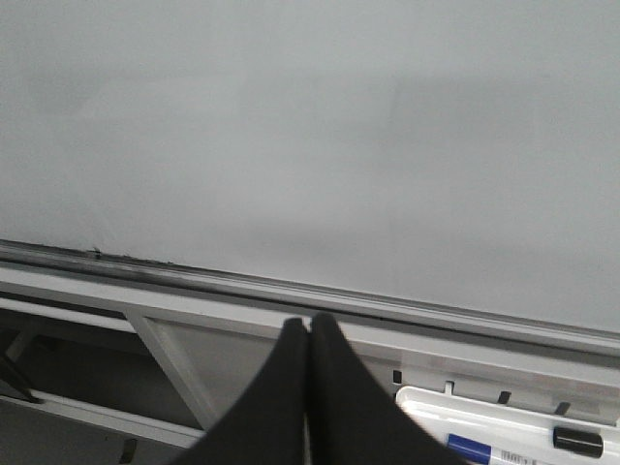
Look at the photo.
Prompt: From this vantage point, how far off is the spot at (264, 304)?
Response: Roughly 35.1 cm from the viewpoint.

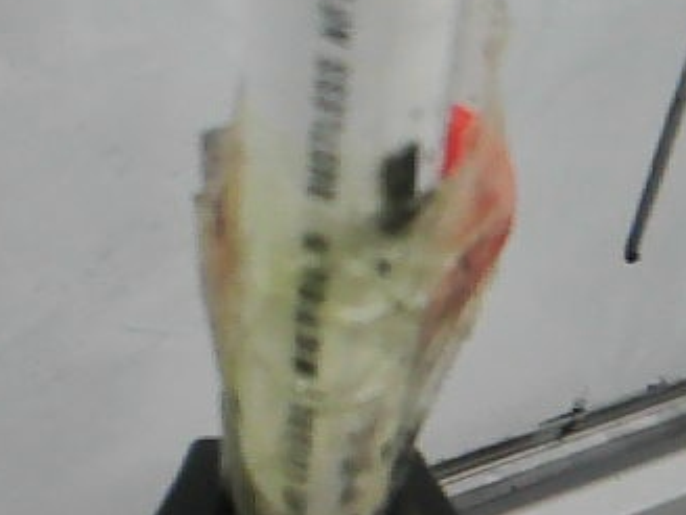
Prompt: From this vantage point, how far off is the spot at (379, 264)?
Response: Roughly 7.6 cm from the viewpoint.

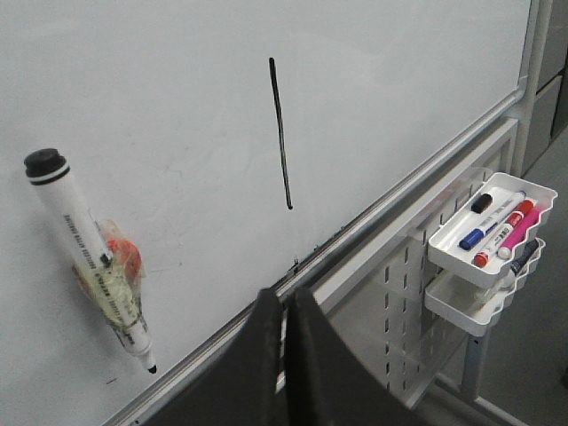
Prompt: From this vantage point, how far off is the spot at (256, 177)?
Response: Roughly 28.1 cm from the viewpoint.

